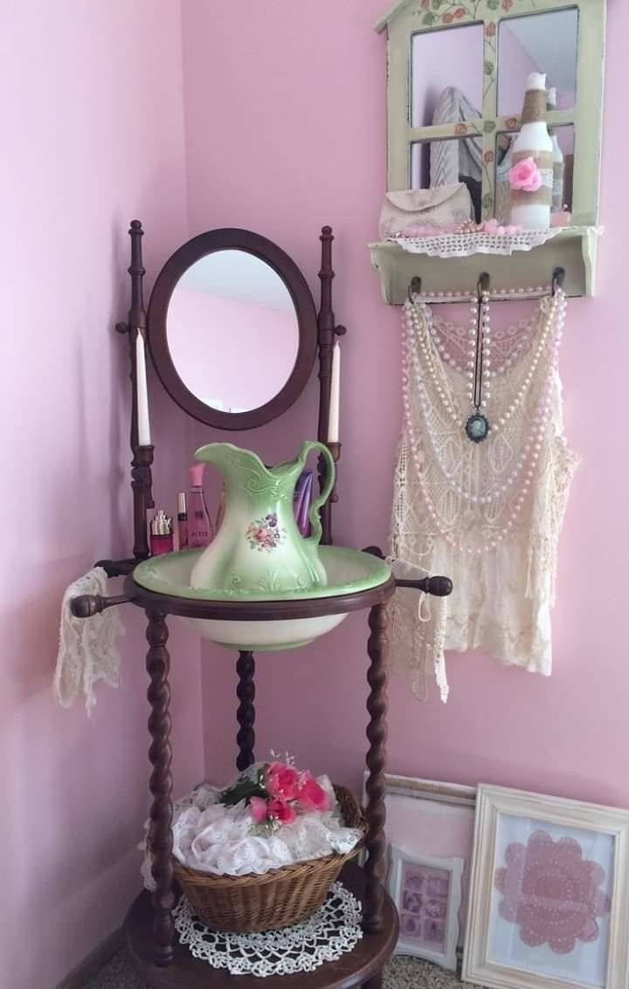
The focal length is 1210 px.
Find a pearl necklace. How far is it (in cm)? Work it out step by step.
Position in the image: (450, 410)
Endpoints: (472, 552), (486, 302)
Size in the image = sqrt((486 - 472)^2 + (552 - 302)^2) = 250 px
Physical size: about 39.7 cm
Distance from the camera = focal length * physical size / size in the image = 1210 * 39.7 / 250 = 192.1 cm
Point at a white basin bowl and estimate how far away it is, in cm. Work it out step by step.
Position in the image: (266, 631)
Endpoints: (141, 586), (389, 578)
Size in the image = sqrt((389 - 141)^2 + (586 - 578)^2) = 248 px
Physical size: about 36.1 cm
Distance from the camera = focal length * physical size / size in the image = 1210 * 36.1 / 248 = 176.1 cm
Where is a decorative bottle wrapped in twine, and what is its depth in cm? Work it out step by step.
Position in the image: (542, 157)
Endpoints: (532, 229), (535, 72)
Size in the image = sqrt((535 - 532)^2 + (229 - 72)^2) = 157 px
Physical size: about 23.3 cm
Distance from the camera = focal length * physical size / size in the image = 1210 * 23.3 / 157 = 179.6 cm
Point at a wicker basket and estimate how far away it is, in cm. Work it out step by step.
Position in the image: (268, 887)
Endpoints: (197, 915), (360, 848)
Size in the image = sqrt((360 - 197)^2 + (915 - 848)^2) = 176 px
Physical size: about 26.2 cm
Distance from the camera = focal length * physical size / size in the image = 1210 * 26.2 / 176 = 180.1 cm
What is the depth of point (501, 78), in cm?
187.5
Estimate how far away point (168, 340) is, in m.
2.004
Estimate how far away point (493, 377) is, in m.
1.932
